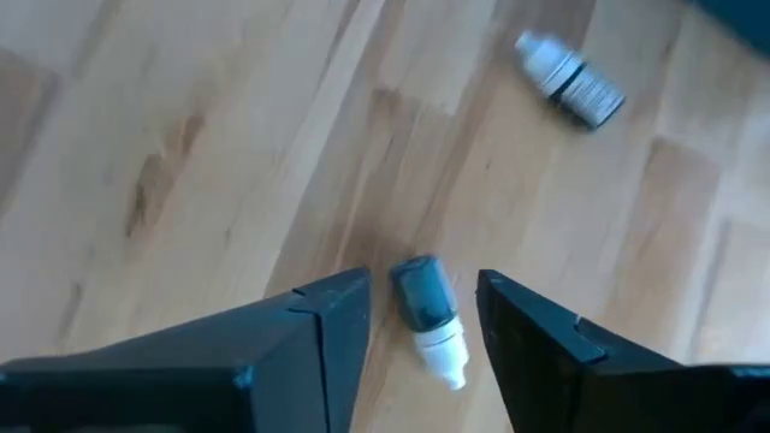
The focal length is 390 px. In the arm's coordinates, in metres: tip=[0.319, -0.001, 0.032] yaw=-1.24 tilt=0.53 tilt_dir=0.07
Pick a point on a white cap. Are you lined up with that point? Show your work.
White cap: at (444, 350)
Going straight down, the gripper lands at: (409, 282)
Offset right in the image: about 0.013 m
Offset up in the image: about -0.024 m
Image right, in the arm's axes = (cos(yaw), sin(yaw)) = (cos(-1.24), sin(-1.24)) = (0.325, -0.946)
Image up, in the arm's axes = (-sin(yaw), cos(yaw)) = (0.946, 0.325)
Move = offset right * image right + offset up * image up = 0.013 * (0.325, -0.946) + (-0.024) * (0.946, 0.325) = (-0.018, -0.020) m
Goal = tip + move = (0.319, -0.001) + (-0.018, -0.020) = (0.301, -0.021) m
Distance to move = sqrt((-0.018)^2 + (-0.020)^2) = 0.027 m
Lined up (within 0.02 m)? 0.027 >= 0.02, so no
